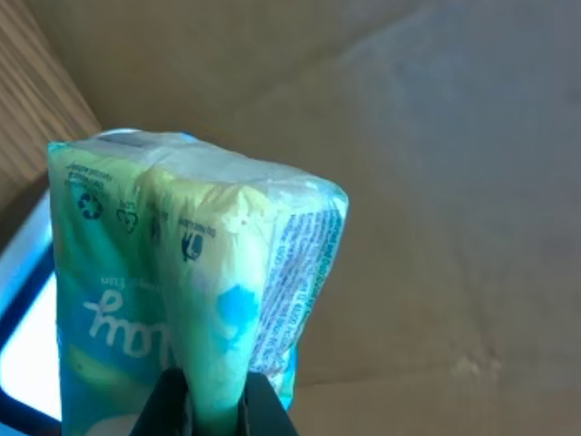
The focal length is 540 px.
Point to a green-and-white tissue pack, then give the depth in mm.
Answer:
(200, 253), 79 mm

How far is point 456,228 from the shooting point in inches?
8.72

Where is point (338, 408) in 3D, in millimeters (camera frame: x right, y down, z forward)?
(25, 101, 295)

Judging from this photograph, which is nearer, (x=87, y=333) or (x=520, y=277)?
(x=87, y=333)

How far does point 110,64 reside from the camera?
256 mm

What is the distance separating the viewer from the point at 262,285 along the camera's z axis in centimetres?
8.2

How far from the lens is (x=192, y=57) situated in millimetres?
237

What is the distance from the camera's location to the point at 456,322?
0.788 ft

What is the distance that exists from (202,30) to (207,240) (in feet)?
0.577

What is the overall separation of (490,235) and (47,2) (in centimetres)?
22.9

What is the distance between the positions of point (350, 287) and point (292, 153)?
6.8 centimetres

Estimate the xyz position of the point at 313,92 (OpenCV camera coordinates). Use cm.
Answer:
(0.9, -5.1, 22.1)

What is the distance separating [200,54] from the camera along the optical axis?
0.770 ft

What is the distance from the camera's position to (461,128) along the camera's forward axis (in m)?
0.203

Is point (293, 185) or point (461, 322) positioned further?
point (461, 322)

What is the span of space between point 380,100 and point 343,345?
12.5 cm

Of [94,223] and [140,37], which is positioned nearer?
[94,223]

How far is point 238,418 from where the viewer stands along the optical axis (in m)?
0.082
